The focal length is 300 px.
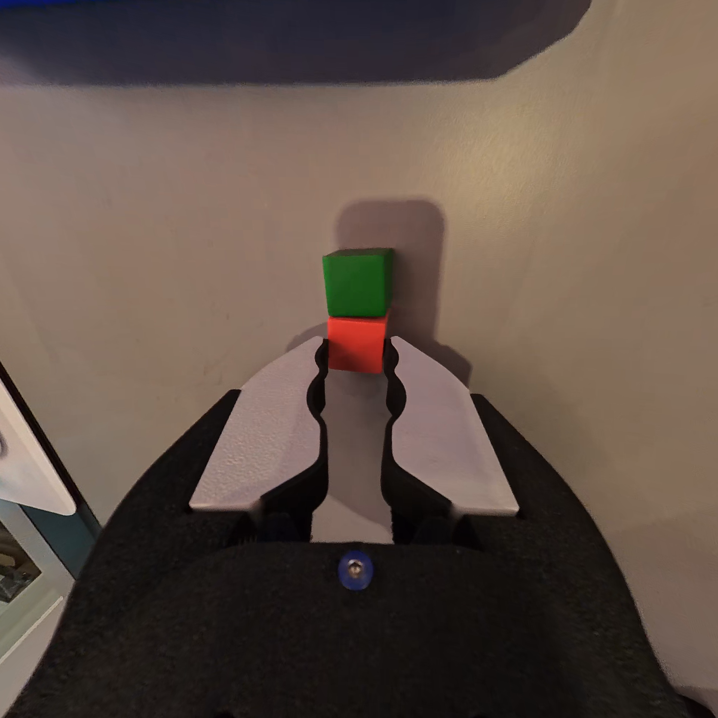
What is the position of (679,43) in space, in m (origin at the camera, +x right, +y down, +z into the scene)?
(0.099, -0.097, 0.093)

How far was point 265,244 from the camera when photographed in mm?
149

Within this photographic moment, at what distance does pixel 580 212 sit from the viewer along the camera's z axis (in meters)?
0.117

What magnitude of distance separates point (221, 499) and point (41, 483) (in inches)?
15.27

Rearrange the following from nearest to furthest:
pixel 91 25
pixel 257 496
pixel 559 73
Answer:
pixel 257 496 → pixel 559 73 → pixel 91 25

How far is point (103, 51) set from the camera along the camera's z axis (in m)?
0.128

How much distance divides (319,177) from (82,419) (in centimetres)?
27.0

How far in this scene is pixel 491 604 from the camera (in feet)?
0.150

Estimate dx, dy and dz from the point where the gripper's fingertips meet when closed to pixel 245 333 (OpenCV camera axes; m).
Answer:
(-0.065, -0.007, 0.030)

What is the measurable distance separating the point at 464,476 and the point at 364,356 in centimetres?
7.5

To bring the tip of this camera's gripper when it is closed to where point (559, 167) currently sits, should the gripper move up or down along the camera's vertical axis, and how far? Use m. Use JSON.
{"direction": "up", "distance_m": 0.064}

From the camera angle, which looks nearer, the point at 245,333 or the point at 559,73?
the point at 559,73

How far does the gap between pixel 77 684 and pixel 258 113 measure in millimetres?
169

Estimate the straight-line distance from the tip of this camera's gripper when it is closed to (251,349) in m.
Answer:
0.072

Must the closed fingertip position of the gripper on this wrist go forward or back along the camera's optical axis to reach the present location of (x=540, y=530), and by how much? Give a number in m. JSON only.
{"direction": "back", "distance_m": 0.085}

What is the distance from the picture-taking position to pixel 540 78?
0.103 m

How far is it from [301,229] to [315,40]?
66mm

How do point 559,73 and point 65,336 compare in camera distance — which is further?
point 65,336

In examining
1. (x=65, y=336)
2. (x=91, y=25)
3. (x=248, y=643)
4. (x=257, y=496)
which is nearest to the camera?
(x=248, y=643)

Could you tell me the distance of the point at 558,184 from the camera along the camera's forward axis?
0.115 m

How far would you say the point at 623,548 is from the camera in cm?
18.1

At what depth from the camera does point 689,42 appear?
93 millimetres

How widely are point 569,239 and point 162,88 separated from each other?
182 mm

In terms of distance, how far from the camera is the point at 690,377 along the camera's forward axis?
0.436 feet

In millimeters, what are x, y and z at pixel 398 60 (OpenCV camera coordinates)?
(14, -108, 109)

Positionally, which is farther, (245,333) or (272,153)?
(245,333)

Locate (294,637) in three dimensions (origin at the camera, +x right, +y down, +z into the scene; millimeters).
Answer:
(-9, 39, 42)
